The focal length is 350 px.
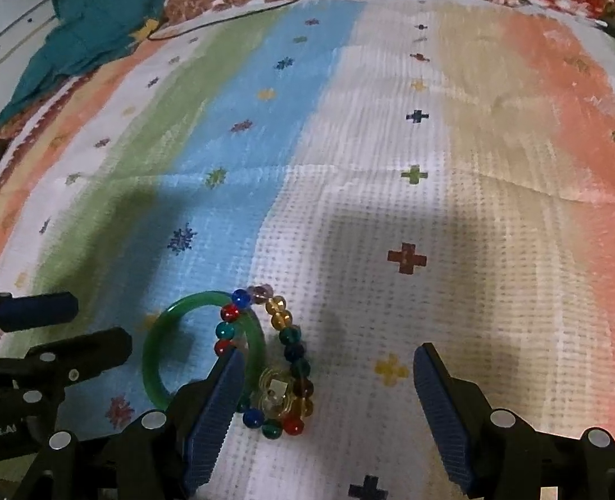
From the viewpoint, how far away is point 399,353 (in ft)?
0.484

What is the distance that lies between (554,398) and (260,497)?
0.463 ft

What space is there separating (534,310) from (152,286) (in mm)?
218

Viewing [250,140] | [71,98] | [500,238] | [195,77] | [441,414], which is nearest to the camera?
[441,414]

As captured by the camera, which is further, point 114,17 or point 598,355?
point 114,17

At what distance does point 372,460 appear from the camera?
12.4cm

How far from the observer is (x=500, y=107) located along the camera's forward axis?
0.749 feet

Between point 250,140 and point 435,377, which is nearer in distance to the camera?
point 435,377

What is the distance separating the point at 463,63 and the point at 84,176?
1.292 ft

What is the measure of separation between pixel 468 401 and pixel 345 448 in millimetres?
73

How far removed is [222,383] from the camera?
9.4cm

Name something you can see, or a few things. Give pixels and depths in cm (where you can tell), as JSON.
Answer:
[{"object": "beads", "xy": [288, 369], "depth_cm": 15.5}, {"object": "teal garment", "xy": [100, 9]}, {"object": "striped cloth", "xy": [448, 183], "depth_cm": 19.1}, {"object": "bangle", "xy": [156, 352]}]

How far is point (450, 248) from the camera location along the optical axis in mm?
170

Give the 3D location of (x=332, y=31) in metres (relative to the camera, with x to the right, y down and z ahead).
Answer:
(0.025, -0.267, 0.360)

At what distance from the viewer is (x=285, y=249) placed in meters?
0.192

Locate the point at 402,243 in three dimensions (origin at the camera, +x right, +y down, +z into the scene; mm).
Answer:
(50, -4, 178)

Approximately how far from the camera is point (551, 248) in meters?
0.155

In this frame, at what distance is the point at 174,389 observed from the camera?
0.532ft
